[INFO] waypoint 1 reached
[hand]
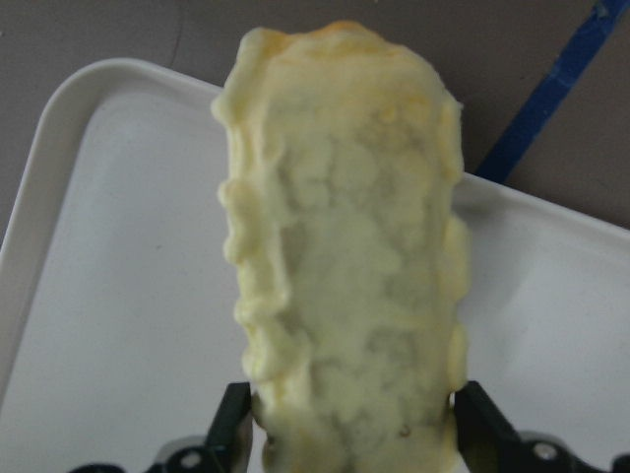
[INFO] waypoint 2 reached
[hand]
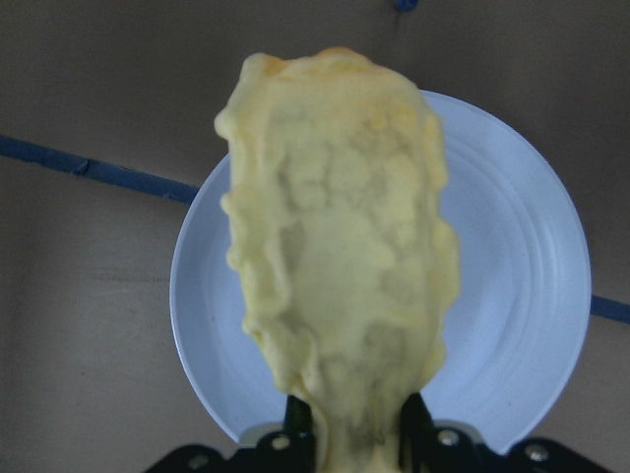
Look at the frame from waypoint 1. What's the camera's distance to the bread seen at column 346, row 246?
Approx. 118 millimeters.
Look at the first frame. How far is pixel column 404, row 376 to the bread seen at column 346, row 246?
Approx. 39 millimeters.
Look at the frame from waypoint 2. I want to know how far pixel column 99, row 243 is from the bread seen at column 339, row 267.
Approx. 167 millimeters.
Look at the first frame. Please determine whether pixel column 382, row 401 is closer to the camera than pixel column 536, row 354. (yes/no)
Yes.
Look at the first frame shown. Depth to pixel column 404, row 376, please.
Approx. 123 millimeters.
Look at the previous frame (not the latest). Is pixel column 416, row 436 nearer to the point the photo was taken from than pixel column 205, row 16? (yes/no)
Yes.
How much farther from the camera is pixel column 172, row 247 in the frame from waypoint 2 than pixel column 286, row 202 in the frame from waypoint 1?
120 millimeters.
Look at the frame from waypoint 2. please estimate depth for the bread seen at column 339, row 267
Approx. 121 millimeters.
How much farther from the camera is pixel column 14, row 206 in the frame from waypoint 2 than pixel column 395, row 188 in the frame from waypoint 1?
117 millimeters.
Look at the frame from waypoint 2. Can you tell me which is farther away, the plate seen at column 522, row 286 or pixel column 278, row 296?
The plate seen at column 522, row 286.
